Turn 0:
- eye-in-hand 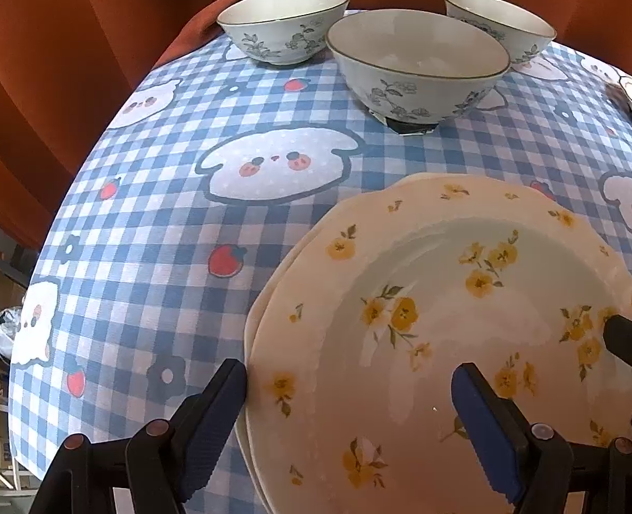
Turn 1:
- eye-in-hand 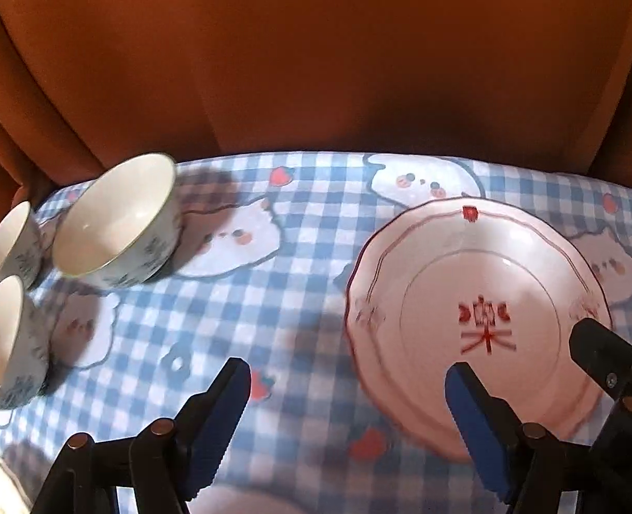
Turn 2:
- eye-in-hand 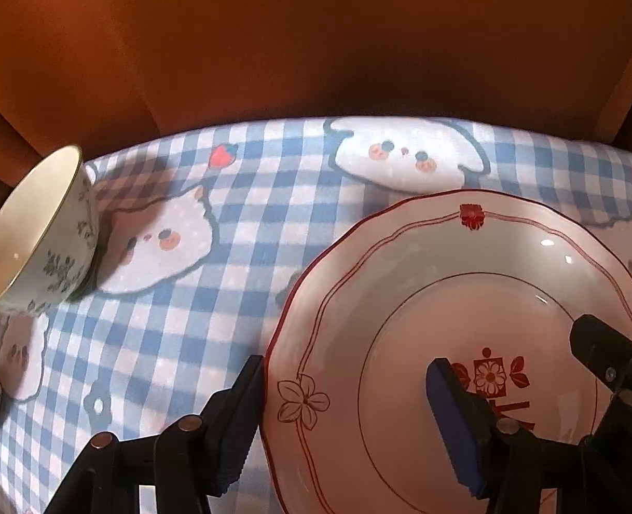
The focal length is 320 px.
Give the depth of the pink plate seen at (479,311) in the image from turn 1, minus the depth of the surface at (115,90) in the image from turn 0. -218 millimeters
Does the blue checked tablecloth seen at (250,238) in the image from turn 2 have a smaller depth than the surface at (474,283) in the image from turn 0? no
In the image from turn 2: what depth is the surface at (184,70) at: around 194 millimeters
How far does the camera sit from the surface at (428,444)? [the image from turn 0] around 108 millimeters
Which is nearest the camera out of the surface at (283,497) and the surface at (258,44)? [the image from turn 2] the surface at (283,497)
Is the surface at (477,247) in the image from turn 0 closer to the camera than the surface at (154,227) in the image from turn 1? yes
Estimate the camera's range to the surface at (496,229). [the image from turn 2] around 124 millimeters
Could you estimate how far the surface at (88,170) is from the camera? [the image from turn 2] around 268 millimeters
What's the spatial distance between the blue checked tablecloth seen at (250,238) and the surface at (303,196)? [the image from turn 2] around 41 millimeters
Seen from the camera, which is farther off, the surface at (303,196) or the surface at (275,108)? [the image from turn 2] the surface at (275,108)
